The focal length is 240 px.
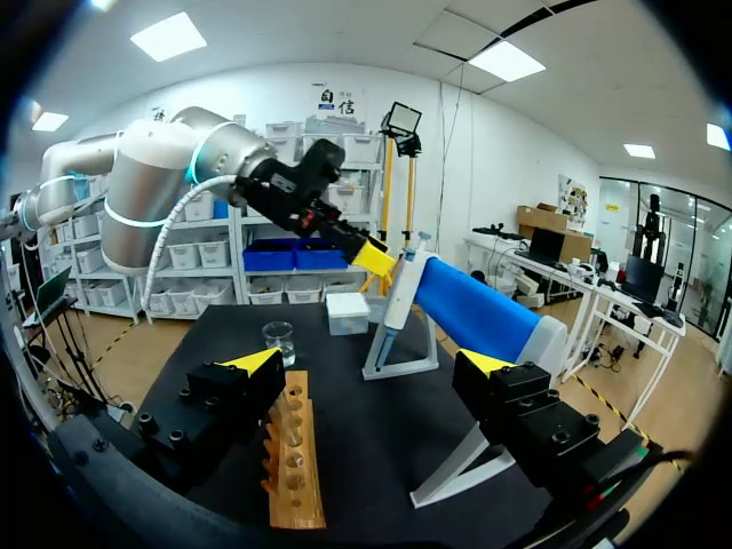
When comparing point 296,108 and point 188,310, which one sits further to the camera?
point 296,108

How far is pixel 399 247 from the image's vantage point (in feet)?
8.400

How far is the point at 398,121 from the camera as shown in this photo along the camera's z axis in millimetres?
1526

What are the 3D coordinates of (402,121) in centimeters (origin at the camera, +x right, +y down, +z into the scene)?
(22.9, -108.0, 154.3)

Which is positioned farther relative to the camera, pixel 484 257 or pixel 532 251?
pixel 484 257

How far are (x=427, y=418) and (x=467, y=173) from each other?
2809 mm

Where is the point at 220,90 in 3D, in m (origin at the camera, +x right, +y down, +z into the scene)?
(-1.594, -1.870, 1.648)

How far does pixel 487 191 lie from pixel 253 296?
286.8cm

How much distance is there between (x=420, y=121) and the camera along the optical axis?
2260 mm

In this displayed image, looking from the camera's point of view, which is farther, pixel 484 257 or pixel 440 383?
pixel 484 257

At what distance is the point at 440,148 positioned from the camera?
2391 millimetres

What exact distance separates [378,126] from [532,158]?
2402mm

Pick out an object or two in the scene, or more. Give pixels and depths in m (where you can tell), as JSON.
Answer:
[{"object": "white tip box", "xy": [348, 311], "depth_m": 0.605}, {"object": "rack", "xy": [292, 459], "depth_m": 0.195}, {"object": "beaker", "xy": [278, 340]}]

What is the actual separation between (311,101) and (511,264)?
3.056m

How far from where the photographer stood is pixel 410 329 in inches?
25.00

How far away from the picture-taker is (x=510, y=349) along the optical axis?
165 millimetres

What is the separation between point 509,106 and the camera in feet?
7.893

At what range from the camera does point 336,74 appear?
1913 mm
